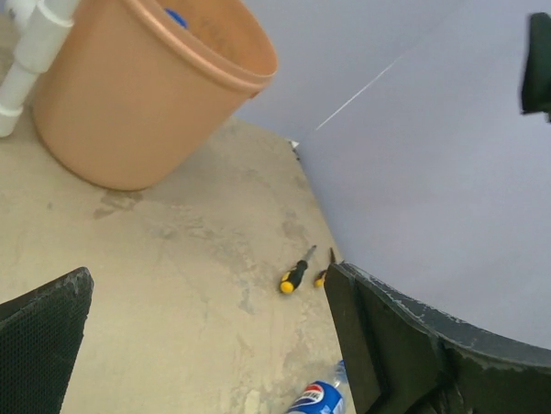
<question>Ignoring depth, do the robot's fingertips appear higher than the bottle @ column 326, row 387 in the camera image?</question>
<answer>yes</answer>
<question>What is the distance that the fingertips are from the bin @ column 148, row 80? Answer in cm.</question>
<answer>29.5</answer>
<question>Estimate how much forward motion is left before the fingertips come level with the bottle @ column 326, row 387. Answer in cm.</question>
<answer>8.6</answer>
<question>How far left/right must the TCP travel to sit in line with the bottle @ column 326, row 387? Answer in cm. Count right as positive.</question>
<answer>12.6</answer>
